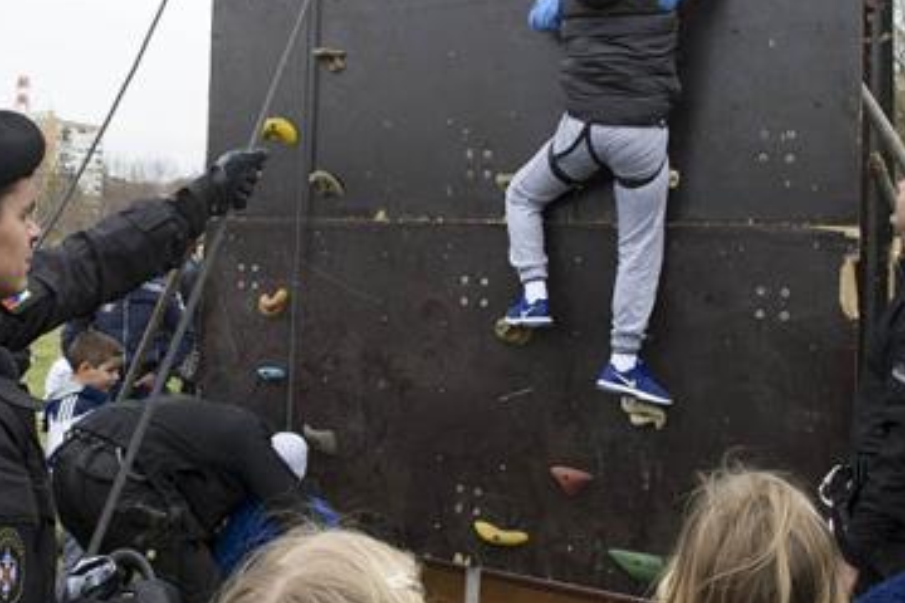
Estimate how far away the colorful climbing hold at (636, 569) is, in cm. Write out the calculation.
Opposite edges: (607, 553), (664, 567)
Real size ≈ 18.0 cm
Apparent size = sqrt((664 - 607)^2 + (567 - 553)^2) = 59 px
Focal length ≈ 1070 px
Distance = focal length * real size / apparent size = 1070 * 18.0 / 59 = 326.4 cm
